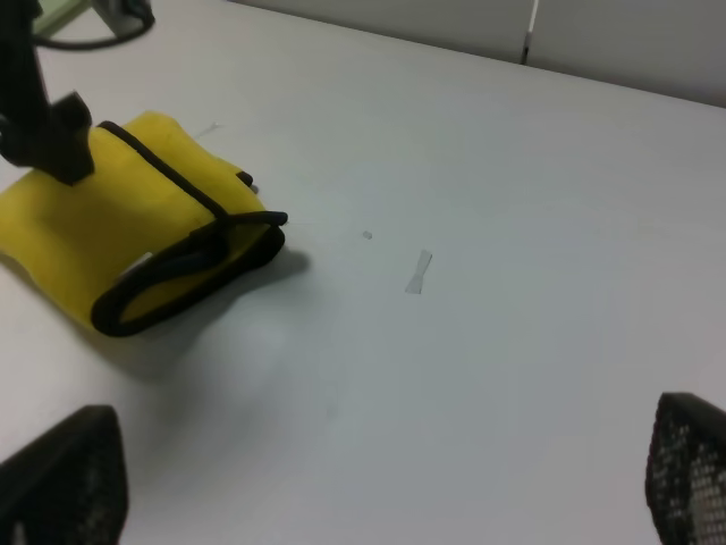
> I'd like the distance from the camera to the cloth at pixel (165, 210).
The cloth is at a depth of 45.3 centimeters.
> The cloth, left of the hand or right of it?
The cloth lies to the gripper's left.
